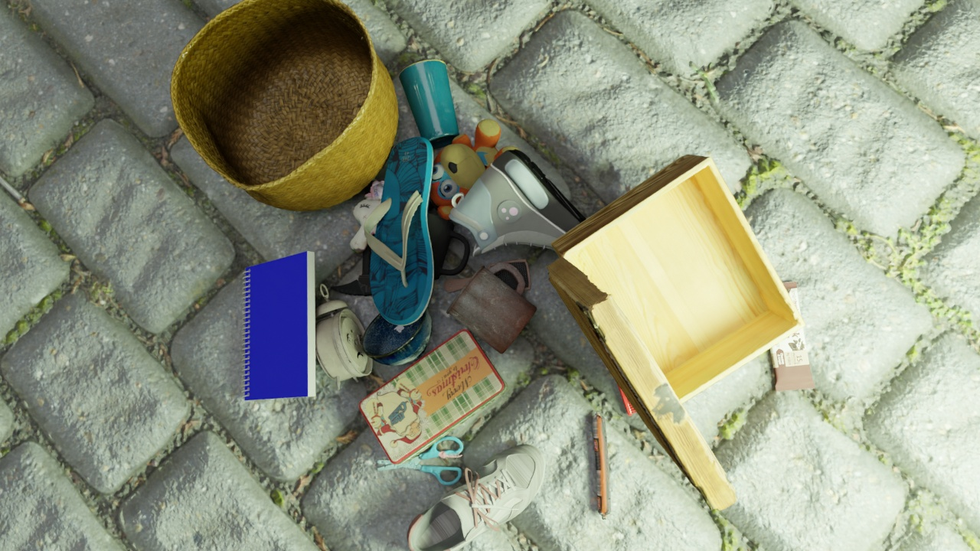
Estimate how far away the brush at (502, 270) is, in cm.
108.9
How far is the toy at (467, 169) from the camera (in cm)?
108.6
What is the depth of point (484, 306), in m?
1.00
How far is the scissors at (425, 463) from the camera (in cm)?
105.6
